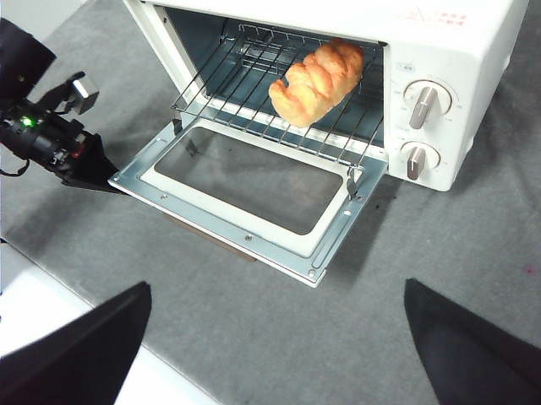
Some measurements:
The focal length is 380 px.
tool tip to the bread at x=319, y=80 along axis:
0.28 m
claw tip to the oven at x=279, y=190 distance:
0.36 m
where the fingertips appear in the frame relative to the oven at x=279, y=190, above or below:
below
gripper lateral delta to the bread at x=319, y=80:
0.04 m to the right
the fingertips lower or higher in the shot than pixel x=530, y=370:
higher
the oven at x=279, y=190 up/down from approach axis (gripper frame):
0.09 m down
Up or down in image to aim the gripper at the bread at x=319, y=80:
up
